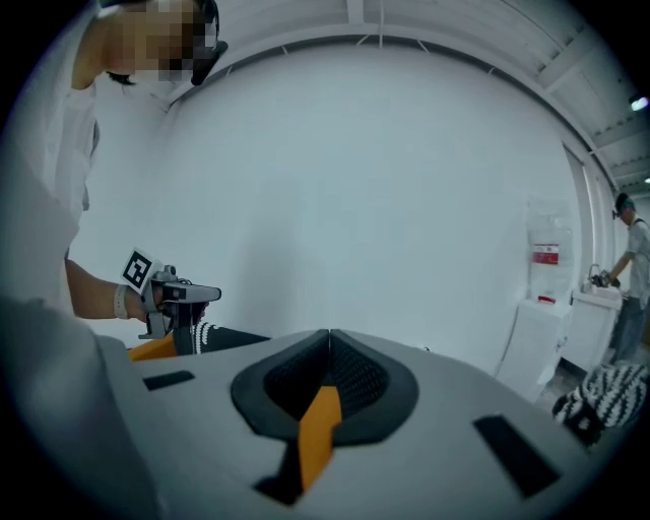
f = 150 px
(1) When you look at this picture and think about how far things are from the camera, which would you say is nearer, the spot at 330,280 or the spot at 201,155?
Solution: The spot at 330,280 is closer to the camera.
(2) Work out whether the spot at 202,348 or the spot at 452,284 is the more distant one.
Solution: The more distant is the spot at 202,348.
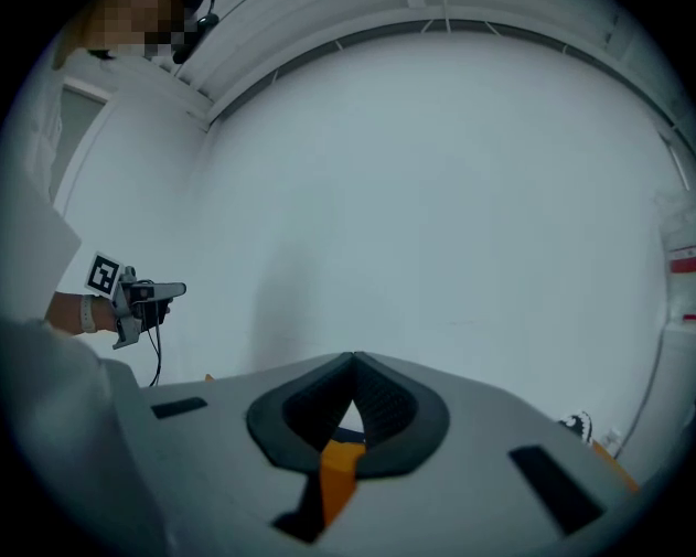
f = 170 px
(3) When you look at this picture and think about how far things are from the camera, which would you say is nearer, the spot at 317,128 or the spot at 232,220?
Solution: The spot at 317,128 is closer to the camera.
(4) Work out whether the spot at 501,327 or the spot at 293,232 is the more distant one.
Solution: The more distant is the spot at 293,232.
